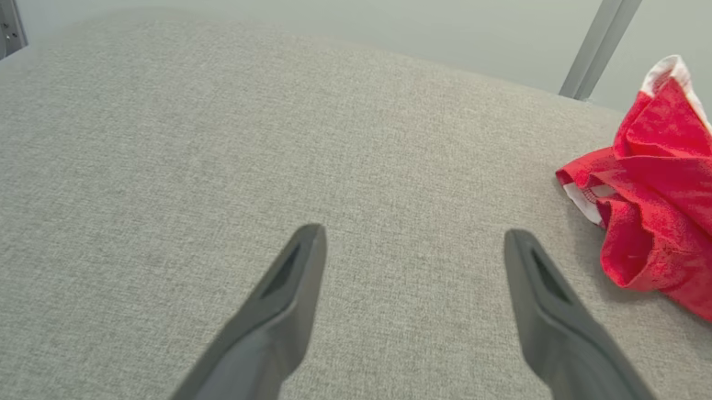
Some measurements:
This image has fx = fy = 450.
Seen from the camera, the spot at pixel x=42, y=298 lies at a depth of 7.8 in.
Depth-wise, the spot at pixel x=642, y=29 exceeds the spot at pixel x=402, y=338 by 18.4 in.
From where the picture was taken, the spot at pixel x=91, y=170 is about 10.1 in away.
